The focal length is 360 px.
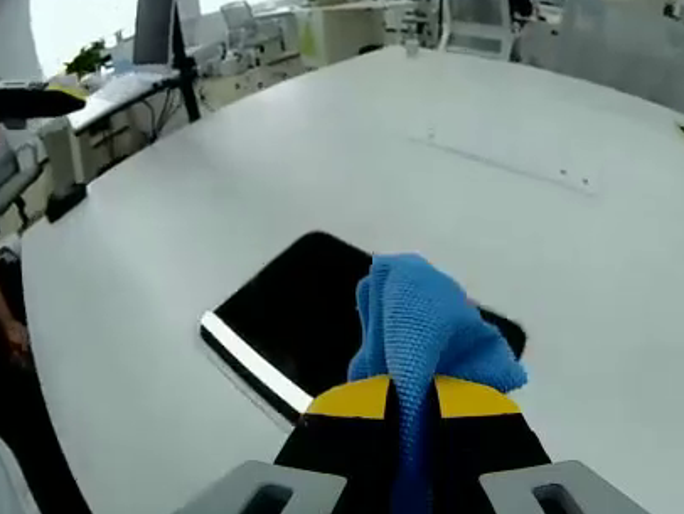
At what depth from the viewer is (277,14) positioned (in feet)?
11.752

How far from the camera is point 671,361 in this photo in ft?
0.614

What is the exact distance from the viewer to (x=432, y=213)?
36.6 centimetres

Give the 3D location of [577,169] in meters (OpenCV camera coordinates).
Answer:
(0.317, -0.114, 0.396)

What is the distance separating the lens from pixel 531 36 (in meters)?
1.825

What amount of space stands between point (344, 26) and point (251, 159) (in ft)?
12.211

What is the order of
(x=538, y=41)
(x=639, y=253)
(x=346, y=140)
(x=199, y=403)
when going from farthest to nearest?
1. (x=538, y=41)
2. (x=346, y=140)
3. (x=639, y=253)
4. (x=199, y=403)

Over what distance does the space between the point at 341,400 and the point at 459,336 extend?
0.169 ft

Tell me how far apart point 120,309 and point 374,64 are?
2.783 ft

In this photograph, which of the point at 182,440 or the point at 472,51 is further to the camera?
the point at 472,51

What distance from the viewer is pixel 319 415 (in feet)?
0.282

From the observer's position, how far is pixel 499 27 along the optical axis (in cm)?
165.8

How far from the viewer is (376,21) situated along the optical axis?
3569mm

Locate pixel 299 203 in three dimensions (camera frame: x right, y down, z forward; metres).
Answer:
(-0.051, -0.062, 0.410)

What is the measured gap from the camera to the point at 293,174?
0.458 meters

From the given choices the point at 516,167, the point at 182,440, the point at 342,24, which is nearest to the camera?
the point at 182,440

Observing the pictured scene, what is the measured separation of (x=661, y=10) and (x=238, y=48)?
13.525 feet

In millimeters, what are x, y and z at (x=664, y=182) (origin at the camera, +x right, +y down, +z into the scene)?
(464, -96, 350)

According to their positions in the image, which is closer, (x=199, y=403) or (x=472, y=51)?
(x=199, y=403)

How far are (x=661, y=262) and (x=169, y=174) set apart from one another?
2.217ft

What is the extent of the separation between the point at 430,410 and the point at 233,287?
262 mm

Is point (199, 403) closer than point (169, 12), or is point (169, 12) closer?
point (199, 403)

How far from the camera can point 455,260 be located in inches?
12.30
